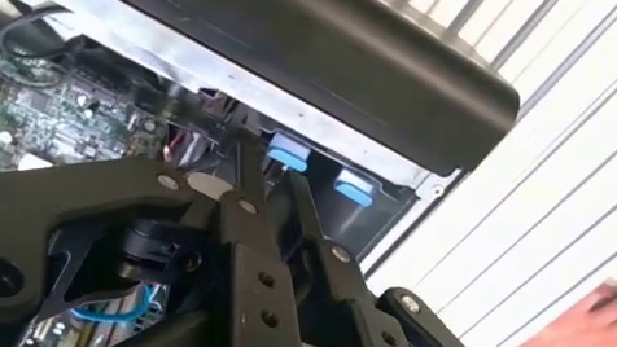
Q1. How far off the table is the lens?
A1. 12.9 inches

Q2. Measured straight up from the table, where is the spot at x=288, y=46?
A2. 6.3 inches

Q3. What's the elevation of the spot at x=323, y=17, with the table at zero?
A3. 6.2 inches

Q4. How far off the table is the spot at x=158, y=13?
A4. 6.3 inches

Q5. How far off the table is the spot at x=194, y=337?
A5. 10.6 inches

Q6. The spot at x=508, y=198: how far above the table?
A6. 0.0 inches

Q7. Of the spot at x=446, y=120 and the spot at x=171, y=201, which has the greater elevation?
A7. the spot at x=171, y=201

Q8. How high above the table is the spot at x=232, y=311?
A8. 10.6 inches

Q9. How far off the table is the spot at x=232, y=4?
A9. 6.3 inches

